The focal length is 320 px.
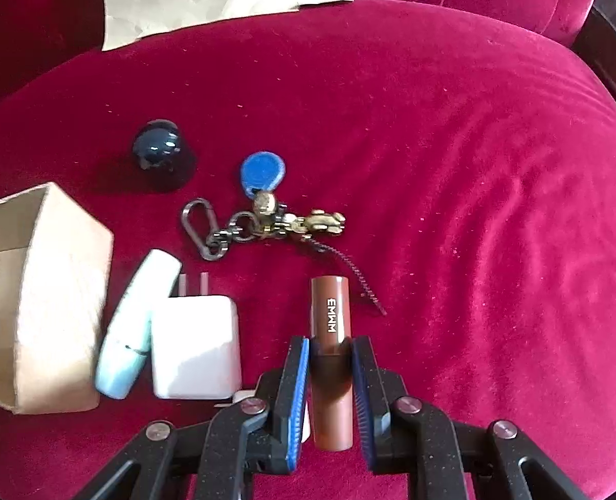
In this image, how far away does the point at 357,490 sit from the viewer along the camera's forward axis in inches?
5.10

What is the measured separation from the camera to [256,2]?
0.266 metres

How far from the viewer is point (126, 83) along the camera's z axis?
0.238 meters

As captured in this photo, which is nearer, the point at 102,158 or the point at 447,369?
the point at 447,369

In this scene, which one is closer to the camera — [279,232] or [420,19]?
[279,232]

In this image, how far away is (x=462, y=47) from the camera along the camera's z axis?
0.240m

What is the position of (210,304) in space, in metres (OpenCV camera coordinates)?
(-0.048, 0.026, 0.145)

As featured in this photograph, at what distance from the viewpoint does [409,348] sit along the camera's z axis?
0.510 feet

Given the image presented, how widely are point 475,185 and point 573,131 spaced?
164mm

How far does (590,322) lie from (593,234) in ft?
0.246

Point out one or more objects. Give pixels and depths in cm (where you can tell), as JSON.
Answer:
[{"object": "pale blue bottle", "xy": [132, 334], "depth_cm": 14.4}, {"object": "keyring", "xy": [265, 217]}, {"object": "brown tube", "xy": [331, 319], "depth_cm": 11.9}, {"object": "crimson velvet seat", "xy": [490, 217], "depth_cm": 18.0}, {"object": "white charger", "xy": [196, 349], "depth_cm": 13.8}]

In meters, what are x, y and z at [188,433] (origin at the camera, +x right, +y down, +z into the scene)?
(-0.033, 0.048, 0.068)

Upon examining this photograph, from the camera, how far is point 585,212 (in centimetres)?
18.2

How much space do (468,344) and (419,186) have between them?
101 mm

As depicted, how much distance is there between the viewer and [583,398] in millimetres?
136

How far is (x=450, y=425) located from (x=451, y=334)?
0.106m

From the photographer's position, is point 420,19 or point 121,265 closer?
point 121,265

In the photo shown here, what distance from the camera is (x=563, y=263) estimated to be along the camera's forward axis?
0.557 ft
